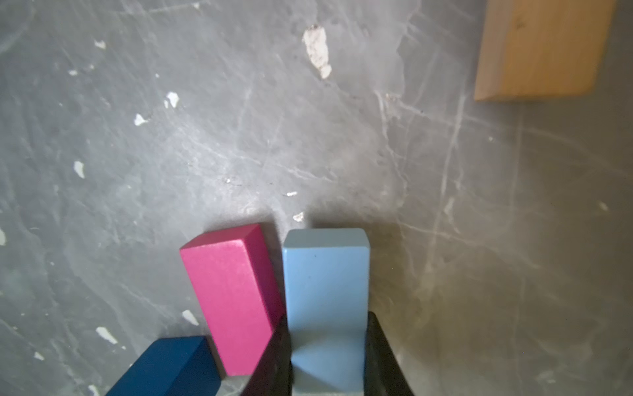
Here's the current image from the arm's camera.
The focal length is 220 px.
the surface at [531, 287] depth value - 9.3 cm
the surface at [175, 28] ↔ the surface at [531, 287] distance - 17.0 cm
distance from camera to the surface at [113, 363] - 12.8 cm
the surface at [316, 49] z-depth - 7.9 cm
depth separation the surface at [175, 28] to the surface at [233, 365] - 2.1 cm
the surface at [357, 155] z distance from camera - 8.7 cm
